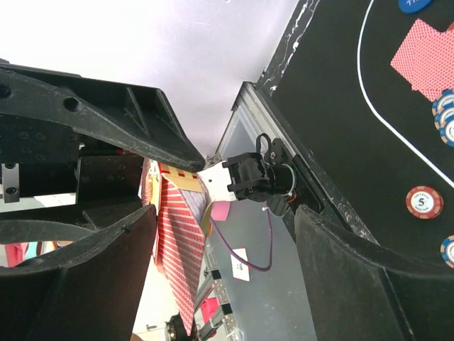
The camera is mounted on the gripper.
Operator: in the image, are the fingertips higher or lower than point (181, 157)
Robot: The fingertips are lower in the image.
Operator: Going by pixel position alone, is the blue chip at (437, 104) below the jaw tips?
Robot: No.
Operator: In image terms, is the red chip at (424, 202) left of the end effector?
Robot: no
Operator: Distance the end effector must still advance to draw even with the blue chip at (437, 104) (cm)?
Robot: The axial distance from the jaws to the blue chip at (437, 104) is 19.9 cm.
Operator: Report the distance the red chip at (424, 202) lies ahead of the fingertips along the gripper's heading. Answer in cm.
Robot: The approach-axis offset between the TCP and the red chip at (424, 202) is 11.3 cm.
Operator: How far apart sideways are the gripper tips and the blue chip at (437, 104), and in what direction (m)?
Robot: Relative to the jaws, the side-to-side position of the blue chip at (437, 104) is 0.257 m to the right.
